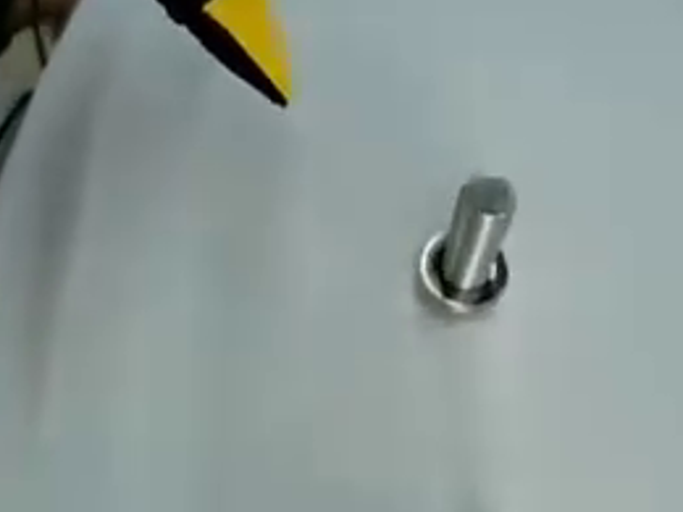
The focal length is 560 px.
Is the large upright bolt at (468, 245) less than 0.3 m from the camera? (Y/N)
Y

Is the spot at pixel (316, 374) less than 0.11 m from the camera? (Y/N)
N

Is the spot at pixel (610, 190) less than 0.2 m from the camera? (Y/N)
N

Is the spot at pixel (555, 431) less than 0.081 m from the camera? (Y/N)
N

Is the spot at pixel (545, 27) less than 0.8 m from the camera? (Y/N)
Y

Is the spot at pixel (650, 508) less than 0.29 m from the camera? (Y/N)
Y

